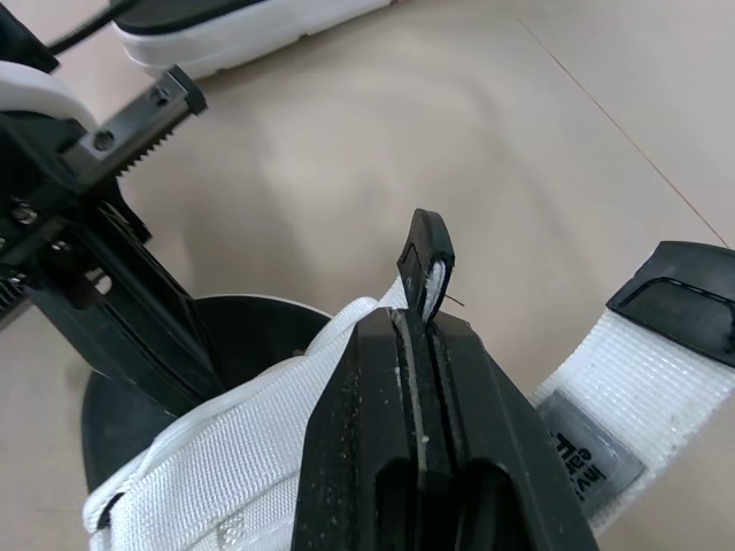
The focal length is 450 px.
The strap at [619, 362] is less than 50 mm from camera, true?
Nope.
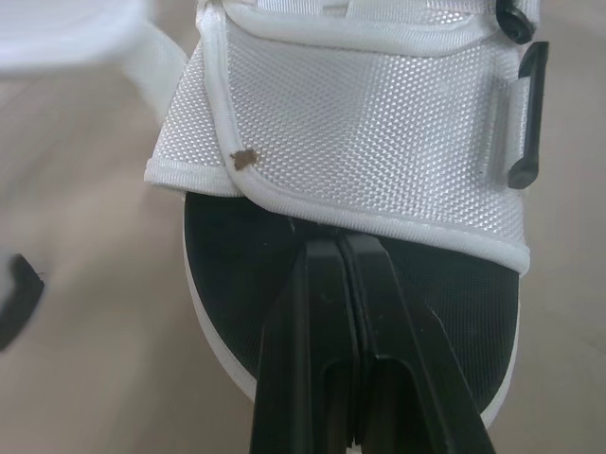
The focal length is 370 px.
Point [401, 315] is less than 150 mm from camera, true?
Yep.
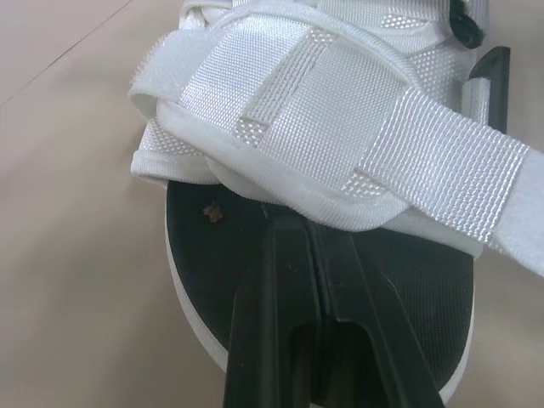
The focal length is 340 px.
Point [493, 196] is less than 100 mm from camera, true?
Yep.
